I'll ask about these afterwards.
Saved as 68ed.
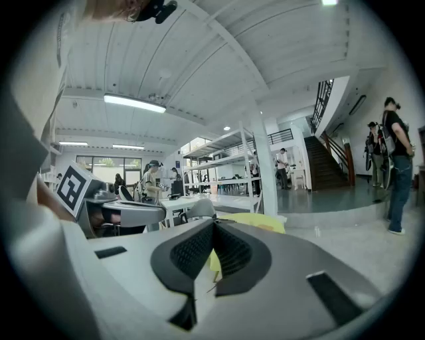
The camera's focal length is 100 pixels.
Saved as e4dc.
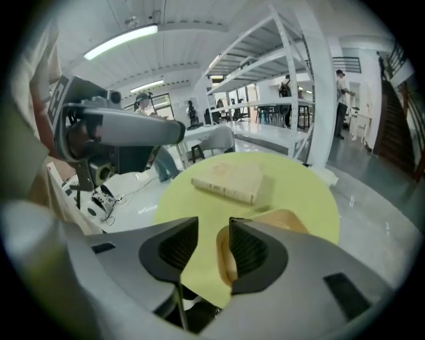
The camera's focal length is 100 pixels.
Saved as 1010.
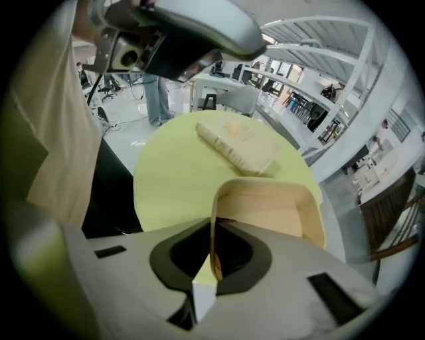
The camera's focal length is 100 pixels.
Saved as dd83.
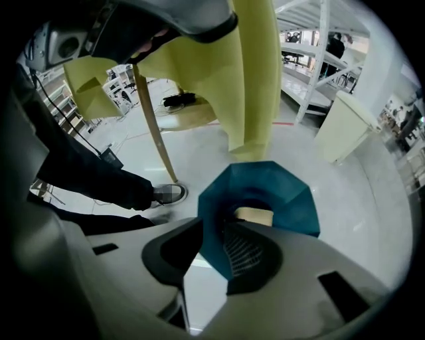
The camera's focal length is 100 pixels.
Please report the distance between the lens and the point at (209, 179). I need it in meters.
0.53 m
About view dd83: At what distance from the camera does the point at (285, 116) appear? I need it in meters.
0.71 m
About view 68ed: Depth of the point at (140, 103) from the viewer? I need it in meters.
1.36 m
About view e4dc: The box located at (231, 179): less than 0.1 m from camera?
no
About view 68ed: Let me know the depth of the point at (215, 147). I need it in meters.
2.36 m
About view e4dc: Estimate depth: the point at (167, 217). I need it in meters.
0.26 m
